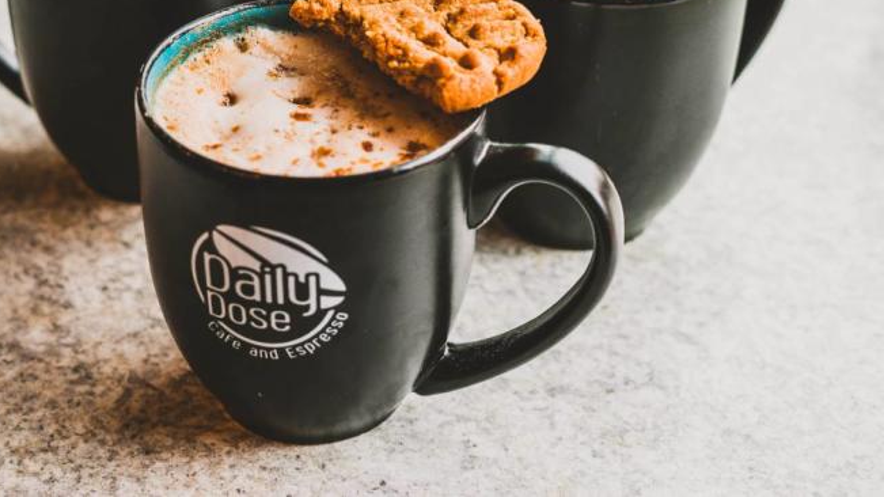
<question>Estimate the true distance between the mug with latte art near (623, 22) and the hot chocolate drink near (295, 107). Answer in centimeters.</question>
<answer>~10.3 cm.</answer>
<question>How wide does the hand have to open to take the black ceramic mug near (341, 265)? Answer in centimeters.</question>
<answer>~11.9 cm.</answer>
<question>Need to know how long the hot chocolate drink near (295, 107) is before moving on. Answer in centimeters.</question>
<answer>~8.3 cm.</answer>
